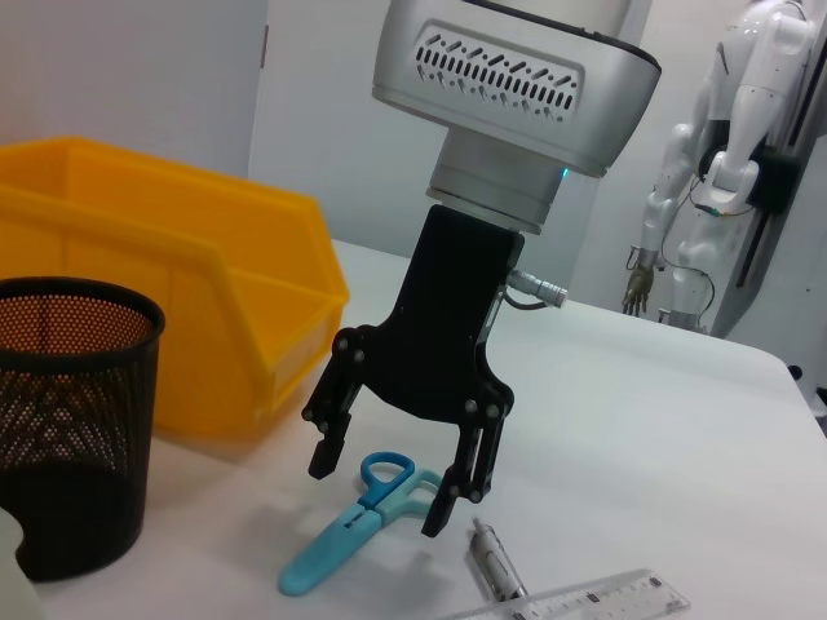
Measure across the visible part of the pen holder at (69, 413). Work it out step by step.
Physical size ≈ 12.8 cm
Edges: (82, 279), (82, 575)
Size in the image = 575 - 279 = 296 px
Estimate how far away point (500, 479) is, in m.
0.469
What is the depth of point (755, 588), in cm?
41.9
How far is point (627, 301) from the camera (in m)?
2.380
